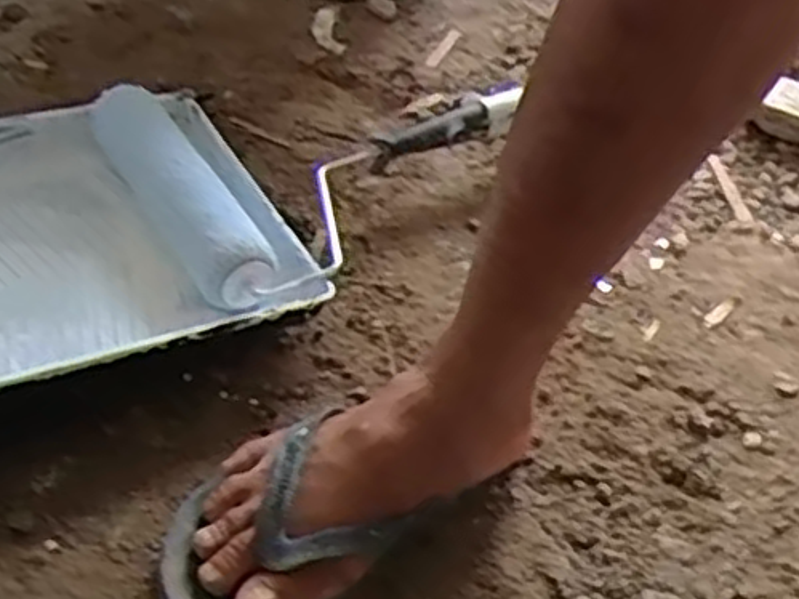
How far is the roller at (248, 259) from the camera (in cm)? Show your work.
Opposite edges: (89, 112), (514, 114)
Real size ≈ 34.3 cm
Size in the image = √((514 - 89)² + (114 - 112)²) = 425 px
Focal length ≈ 1030 px
Depth = focal length × real size / size in the image = 1030 × 34.3 / 425 = 83.1 cm
